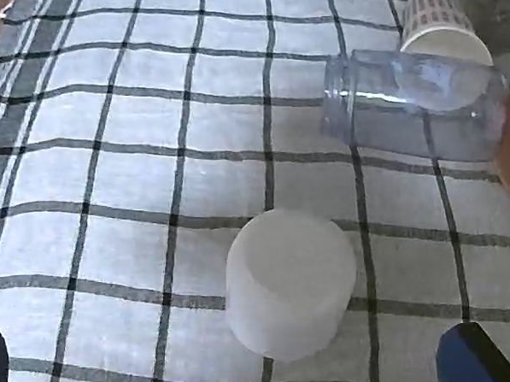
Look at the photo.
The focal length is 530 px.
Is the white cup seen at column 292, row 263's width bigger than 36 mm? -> Yes
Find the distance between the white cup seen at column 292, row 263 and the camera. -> 243 mm
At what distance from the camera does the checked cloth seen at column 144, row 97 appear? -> 390 mm
